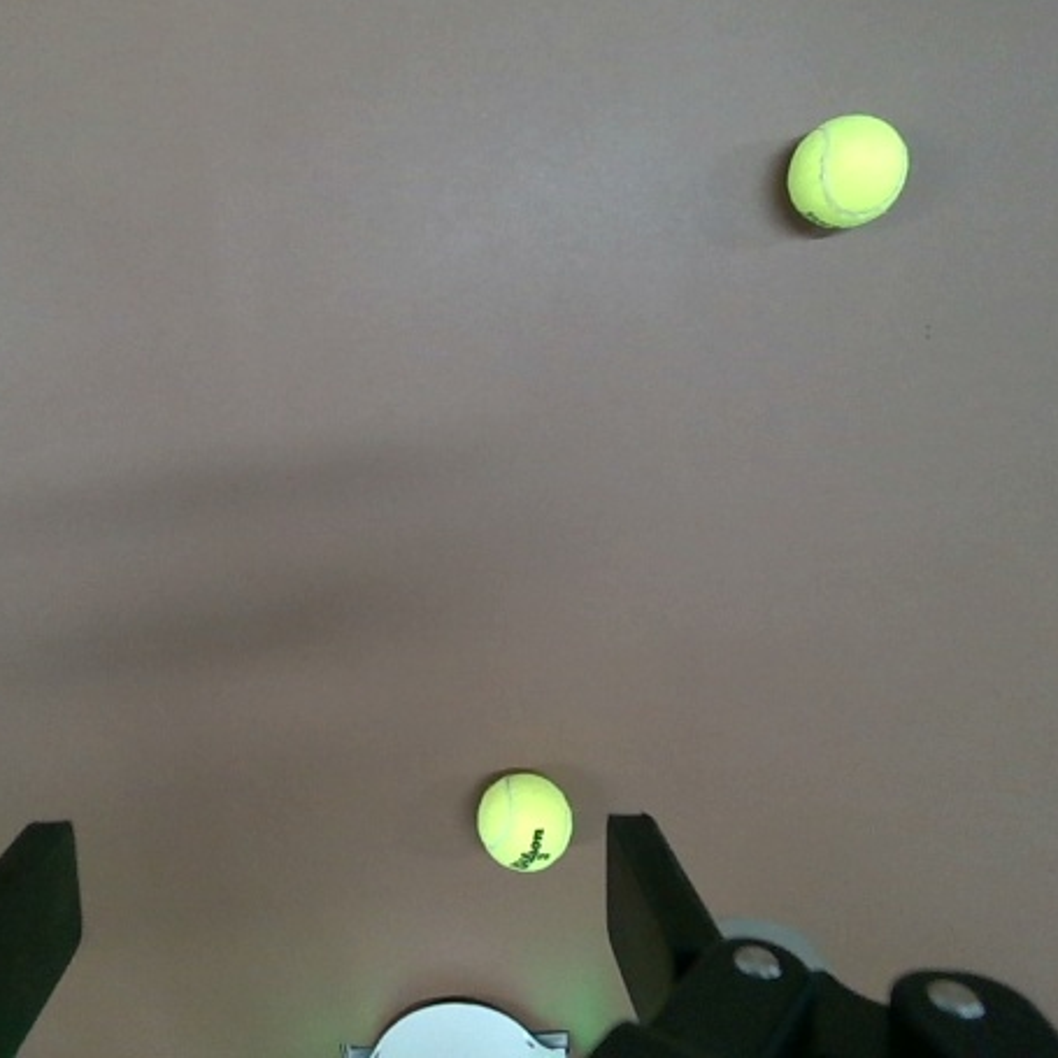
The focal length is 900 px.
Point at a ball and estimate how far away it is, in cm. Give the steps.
Location: (849, 168)
Endpoints: (847, 115), (847, 226)
Size in pixels = 226 − 115 = 111 px
Real size ≈ 6.5 cm
Depth = focal length × real size ÷ size in pixels = 900 × 6.5 ÷ 111 = 52.7 cm
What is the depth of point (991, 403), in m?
0.62
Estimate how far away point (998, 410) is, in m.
0.62
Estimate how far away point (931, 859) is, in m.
0.69
